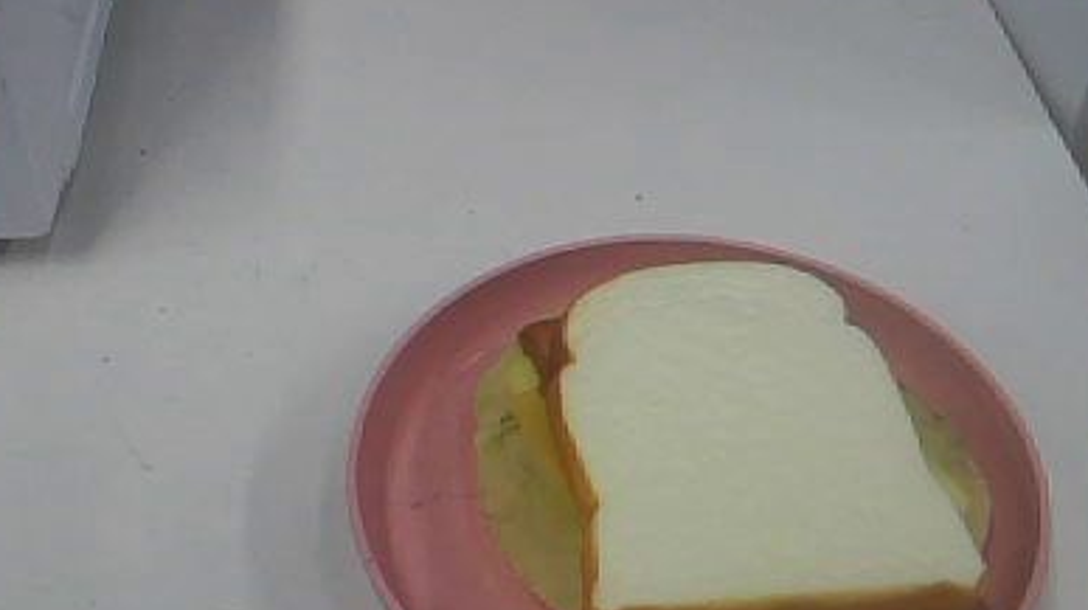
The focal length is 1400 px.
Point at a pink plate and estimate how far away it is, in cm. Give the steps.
Position in the image: (439, 572)
Endpoints: (352, 511), (1047, 511)
Span in the image = 1047 − 352 = 695 px
Physical span ≈ 20.8 cm
Depth = focal length × physical span / span in the image = 1400 × 20.8 / 695 = 41.9 cm
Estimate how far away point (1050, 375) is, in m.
0.496
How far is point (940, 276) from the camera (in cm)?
52.9
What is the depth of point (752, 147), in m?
0.578
